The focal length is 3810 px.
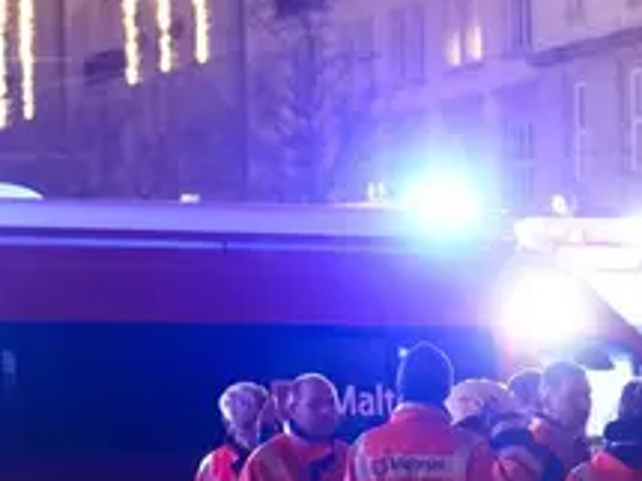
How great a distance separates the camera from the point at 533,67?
2397 inches

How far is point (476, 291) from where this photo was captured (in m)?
19.8

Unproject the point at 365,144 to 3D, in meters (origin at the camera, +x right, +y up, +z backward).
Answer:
(0.74, 1.57, -62.82)

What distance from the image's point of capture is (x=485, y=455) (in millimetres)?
14256

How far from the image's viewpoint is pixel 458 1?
63790mm

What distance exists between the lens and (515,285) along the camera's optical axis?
20.0 metres

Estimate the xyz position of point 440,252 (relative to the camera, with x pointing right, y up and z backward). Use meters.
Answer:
(0.62, -0.06, -19.90)

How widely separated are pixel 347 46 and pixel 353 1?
4.03 ft

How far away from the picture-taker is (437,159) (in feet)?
207

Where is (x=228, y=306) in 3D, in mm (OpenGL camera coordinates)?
(-464, -329, -19080)

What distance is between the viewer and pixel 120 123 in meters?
74.0

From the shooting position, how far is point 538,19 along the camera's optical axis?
199ft

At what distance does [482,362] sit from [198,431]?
1729mm

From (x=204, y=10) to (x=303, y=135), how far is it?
36.2 ft

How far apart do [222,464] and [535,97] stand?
44.7m

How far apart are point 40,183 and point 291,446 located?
6099 centimetres

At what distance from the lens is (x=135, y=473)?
1863 cm

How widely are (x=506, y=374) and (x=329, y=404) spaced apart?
4427 mm
